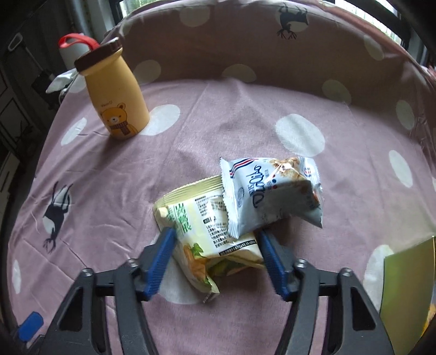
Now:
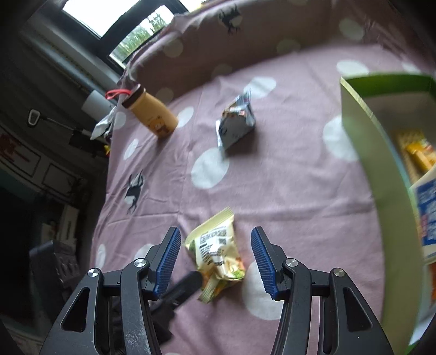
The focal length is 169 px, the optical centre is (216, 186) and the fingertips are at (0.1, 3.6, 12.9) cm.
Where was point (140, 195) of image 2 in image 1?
[61, 229]
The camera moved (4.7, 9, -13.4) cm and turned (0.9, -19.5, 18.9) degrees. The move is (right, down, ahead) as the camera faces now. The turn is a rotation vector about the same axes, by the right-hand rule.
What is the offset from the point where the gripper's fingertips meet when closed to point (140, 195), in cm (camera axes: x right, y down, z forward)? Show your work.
Match in image 1: (61, 229)
Lens distortion: too large to triangulate
Depth ≈ 32.0 cm
Right of the camera ≈ -15.6 cm
Down from the camera ≈ 1.8 cm
Offset = (right, down, depth) - fingertips = (-15.6, 1.8, 32.0) - (0.1, 3.6, 12.9) = (-15.7, -1.8, 19.1) cm
Between the fingers? no
